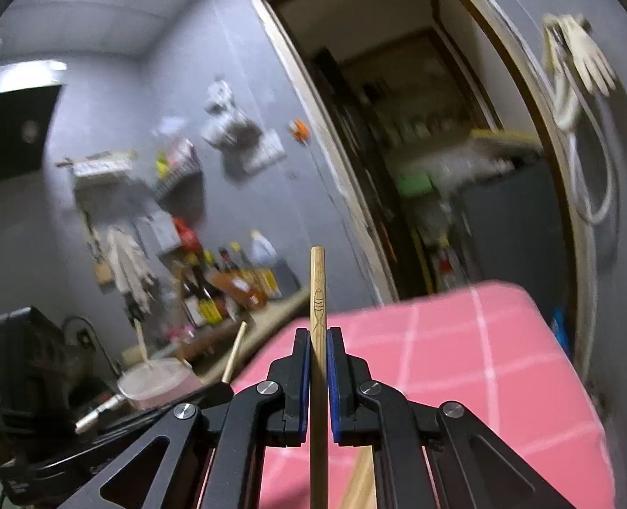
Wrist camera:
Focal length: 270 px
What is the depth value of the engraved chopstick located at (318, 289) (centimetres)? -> 12.4 centimetres
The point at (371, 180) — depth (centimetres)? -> 136.7 centimetres
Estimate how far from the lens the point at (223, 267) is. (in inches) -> 40.9 inches
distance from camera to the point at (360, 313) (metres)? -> 0.498 metres
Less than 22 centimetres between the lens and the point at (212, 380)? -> no
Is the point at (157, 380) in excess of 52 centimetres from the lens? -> no
